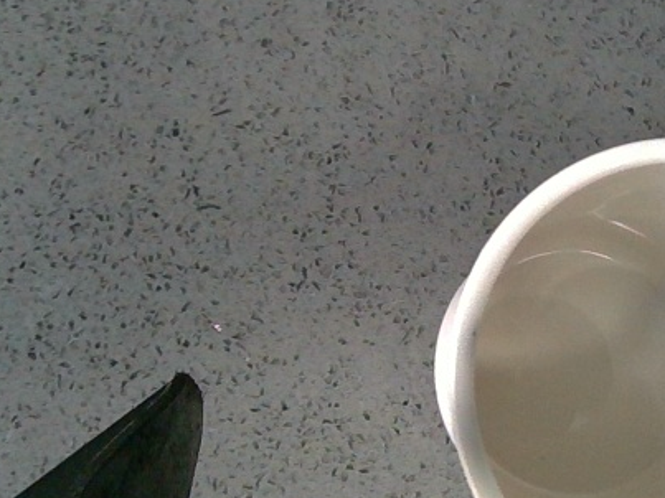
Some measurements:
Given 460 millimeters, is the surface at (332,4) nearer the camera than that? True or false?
true
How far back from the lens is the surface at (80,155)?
222 millimeters
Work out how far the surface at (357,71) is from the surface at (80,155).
94 millimeters
